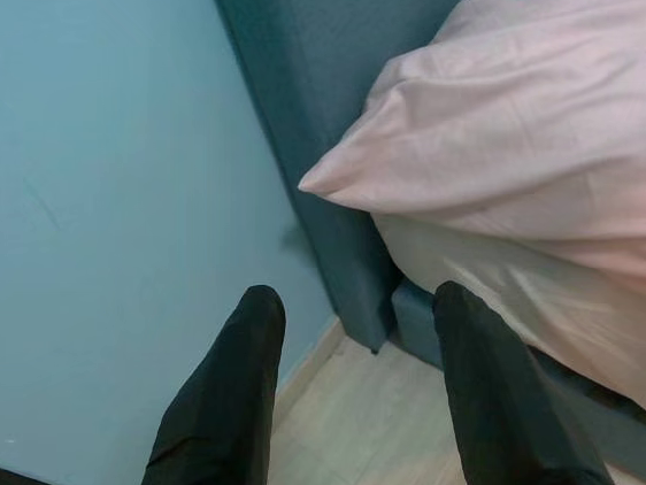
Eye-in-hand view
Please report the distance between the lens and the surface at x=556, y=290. about 46.0 centimeters
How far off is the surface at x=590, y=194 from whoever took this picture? about 36.3 centimeters
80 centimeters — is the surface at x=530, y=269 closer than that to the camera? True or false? true
